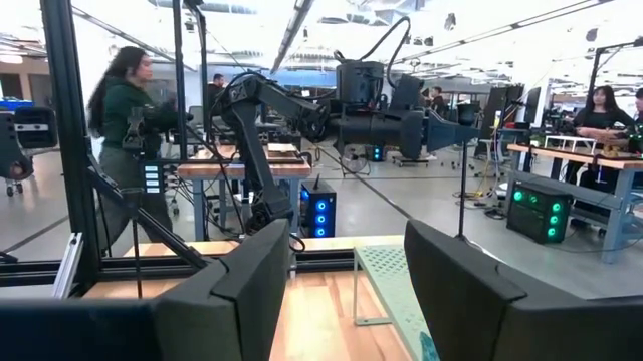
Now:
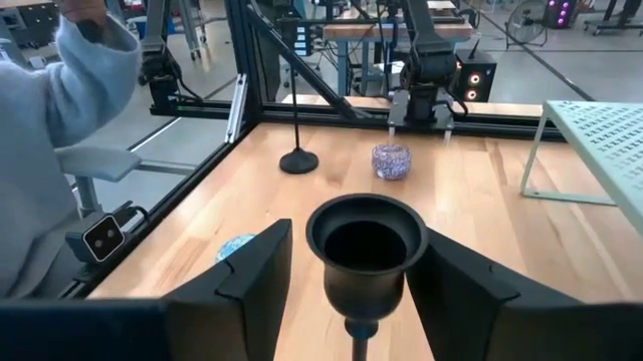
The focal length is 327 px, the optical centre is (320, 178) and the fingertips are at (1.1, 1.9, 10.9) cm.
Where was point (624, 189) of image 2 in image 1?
[395, 314]
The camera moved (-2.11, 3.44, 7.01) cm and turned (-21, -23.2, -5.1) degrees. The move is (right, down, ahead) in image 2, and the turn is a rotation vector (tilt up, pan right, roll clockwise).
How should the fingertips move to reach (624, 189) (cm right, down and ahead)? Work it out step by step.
In image 1: (395, 314)
Lens distortion: small
Without the rotation = (395, 314) rotated by (21, 23.2, 5.1) degrees = (535, 211)
Shift in x = 535 − 624 = -89 px
Pixels from centre = 535 − 320 = 215 px
Depth = (focal length × move right − pixels from centre × move ahead) ÷ shift = (327 × (-2.11) − 215 × 7.01) ÷ (-89) = (-689.97 − 1507.15) ÷ (-89) = -2197.12 ÷ (-89) = 24.7 cm
Right of the camera ≈ 23.3 cm
Down from the camera ≈ 0.8 cm
Offset = (right, down, depth) − fingertips = (23.3, 0.8, 24.7) − (1.1, 1.9, 10.9) = (22.2, -1.1, 13.8) cm
Between the fingers? no
